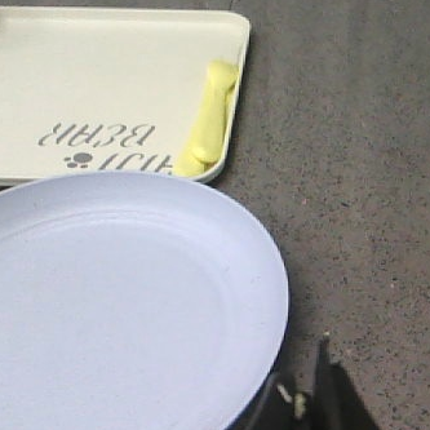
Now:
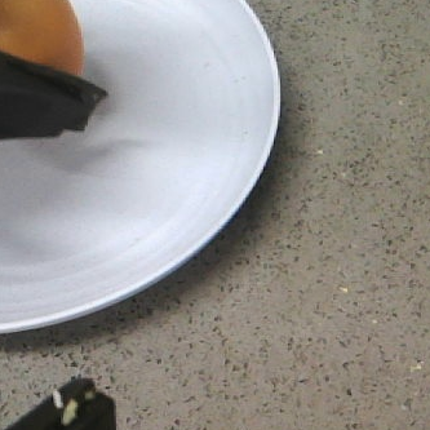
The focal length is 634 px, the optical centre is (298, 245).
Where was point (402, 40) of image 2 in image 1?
[388, 234]
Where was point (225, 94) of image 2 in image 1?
[243, 292]
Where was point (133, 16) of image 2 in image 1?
[166, 235]
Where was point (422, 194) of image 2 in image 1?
[419, 363]
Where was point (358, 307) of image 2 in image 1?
out of view
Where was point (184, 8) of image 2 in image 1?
[206, 226]
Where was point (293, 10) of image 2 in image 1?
[296, 219]
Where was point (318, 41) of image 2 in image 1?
[318, 241]
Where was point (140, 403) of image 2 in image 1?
out of view
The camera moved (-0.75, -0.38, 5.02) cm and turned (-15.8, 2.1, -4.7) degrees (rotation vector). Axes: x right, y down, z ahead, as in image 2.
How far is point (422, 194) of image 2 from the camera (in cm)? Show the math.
In image 1: (419, 363)
Lens distortion: small
Corrected for the turn = (419, 363) rotated by (15.8, -2.1, 4.7) degrees = (391, 195)
Disparity in x = 391 - 422 = -31 px
Pixels from centre = 391 - 298 = 93 px
Depth = (focal length × move right - pixels from centre × move ahead) / disparity = (634 × (-0.75) - 93 × 5.02) / (-31) = (-475.5 - 466.86) / (-31) = -942.36 / (-31) = 30.4 cm
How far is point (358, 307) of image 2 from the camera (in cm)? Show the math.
In image 1: out of view, so can't triangulate
Depth ≈ 26.9 cm
